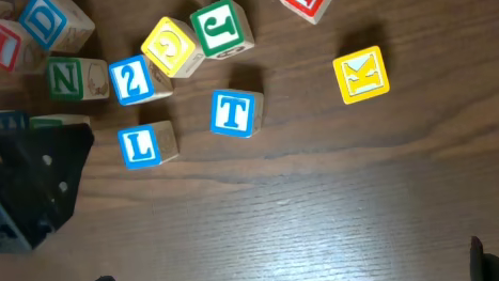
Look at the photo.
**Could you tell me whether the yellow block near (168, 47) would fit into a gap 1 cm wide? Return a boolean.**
false

